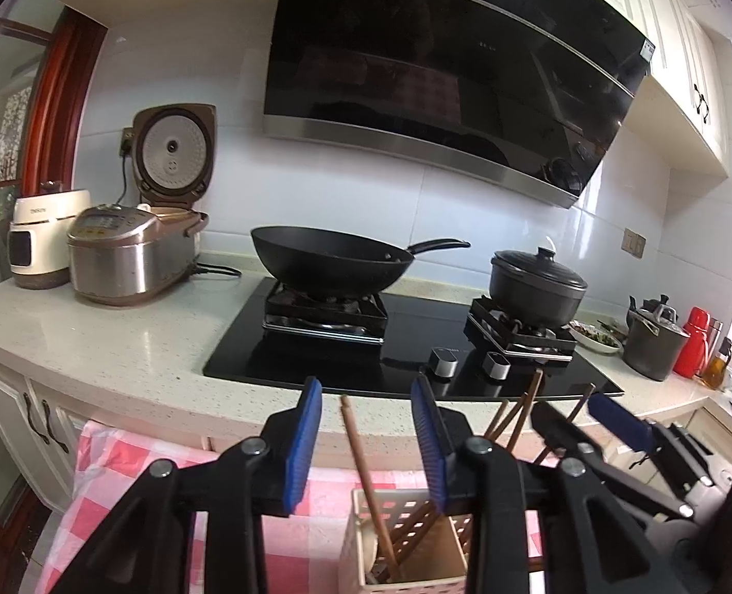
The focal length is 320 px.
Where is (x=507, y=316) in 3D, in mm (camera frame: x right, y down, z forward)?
(308, 40, 644)

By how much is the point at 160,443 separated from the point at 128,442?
0.052 m

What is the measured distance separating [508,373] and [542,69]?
2.259ft

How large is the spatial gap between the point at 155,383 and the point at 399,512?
32.6 cm

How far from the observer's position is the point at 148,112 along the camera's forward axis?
0.558 metres

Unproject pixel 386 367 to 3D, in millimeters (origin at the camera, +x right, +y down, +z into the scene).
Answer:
(32, 109, 484)

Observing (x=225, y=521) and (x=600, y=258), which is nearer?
(x=225, y=521)

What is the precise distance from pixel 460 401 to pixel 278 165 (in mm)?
718

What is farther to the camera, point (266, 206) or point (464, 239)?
point (464, 239)

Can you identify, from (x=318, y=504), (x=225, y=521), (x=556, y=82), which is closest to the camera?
(x=225, y=521)

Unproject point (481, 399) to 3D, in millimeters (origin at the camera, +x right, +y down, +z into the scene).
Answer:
(173, 152, 438)

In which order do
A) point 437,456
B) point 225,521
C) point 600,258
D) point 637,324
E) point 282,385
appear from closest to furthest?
point 225,521 < point 437,456 < point 282,385 < point 637,324 < point 600,258

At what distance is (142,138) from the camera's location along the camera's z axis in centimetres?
59.7

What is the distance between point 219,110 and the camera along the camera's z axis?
0.703m

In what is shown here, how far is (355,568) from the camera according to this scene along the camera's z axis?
14.8cm

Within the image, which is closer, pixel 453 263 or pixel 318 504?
pixel 318 504

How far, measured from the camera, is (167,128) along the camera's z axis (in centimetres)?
59.9

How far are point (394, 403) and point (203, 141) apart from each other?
2.349ft

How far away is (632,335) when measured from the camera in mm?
677

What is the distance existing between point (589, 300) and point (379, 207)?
897mm

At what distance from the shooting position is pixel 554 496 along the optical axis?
2.39 inches

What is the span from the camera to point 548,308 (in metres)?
0.571

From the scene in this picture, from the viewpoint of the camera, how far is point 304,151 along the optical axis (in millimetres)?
775
